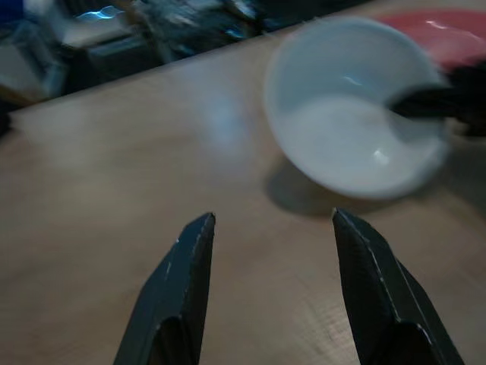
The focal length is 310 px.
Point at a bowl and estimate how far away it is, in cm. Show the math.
Position in the image: (349, 145)
Edges: (356, 17), (356, 197)
Size in pixels = 197 - 17 = 180 px
Actual size: about 14.1 cm
Distance from the camera = focal length * actual size / size in pixels = 310 * 14.1 / 180 = 24.3 cm
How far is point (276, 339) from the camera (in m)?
0.18
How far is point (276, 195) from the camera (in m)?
0.26
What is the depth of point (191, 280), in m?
0.07
